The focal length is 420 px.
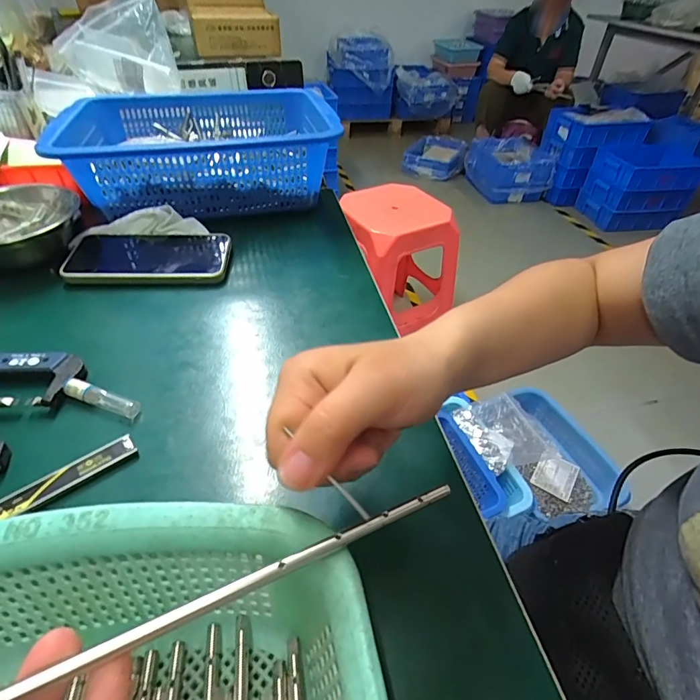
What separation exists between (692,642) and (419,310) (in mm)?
1214

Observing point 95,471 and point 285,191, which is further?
point 285,191

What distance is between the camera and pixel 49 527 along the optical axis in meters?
0.17

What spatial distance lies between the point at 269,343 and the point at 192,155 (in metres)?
0.23

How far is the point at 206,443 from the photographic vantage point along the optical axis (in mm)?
288

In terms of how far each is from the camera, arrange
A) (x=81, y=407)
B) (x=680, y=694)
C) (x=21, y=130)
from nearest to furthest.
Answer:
(x=680, y=694), (x=81, y=407), (x=21, y=130)

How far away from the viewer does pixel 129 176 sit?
44.4 centimetres

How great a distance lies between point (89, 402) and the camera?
0.999ft

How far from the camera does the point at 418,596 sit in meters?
0.22

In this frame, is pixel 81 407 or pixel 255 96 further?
pixel 255 96

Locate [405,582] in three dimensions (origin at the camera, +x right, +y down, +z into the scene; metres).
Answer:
(0.029, 0.122, 0.221)

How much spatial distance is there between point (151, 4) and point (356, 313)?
1.937ft

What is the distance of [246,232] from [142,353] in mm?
205

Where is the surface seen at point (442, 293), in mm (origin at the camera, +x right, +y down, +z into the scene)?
(317, -193, 1439)

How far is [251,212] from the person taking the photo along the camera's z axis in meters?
0.51

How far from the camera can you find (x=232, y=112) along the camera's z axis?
62.2 cm

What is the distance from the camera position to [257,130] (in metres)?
0.63

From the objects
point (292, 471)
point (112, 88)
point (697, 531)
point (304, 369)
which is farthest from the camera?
point (112, 88)

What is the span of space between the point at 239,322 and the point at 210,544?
238 mm

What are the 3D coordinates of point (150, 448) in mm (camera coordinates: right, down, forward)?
(-134, 66, 283)

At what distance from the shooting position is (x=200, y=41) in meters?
1.50

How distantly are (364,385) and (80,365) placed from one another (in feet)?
0.88

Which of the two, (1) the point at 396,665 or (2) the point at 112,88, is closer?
(1) the point at 396,665
